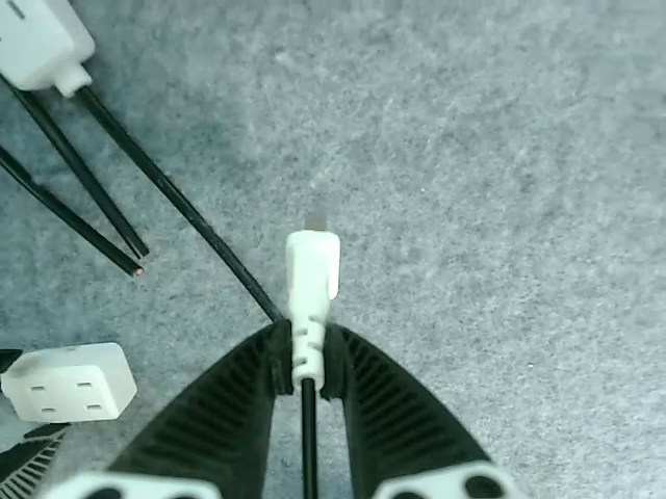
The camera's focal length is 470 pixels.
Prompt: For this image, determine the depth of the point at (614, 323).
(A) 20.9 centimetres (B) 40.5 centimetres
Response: A

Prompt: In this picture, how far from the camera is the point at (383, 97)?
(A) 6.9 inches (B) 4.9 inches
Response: A

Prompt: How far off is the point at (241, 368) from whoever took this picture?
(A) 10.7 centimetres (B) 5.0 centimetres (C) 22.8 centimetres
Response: A

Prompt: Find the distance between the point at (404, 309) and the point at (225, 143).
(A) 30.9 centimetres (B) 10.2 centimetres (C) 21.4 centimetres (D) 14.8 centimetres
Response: B

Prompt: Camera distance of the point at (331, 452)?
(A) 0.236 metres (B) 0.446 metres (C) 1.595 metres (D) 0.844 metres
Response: A

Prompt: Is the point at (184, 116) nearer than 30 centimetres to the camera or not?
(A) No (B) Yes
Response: B

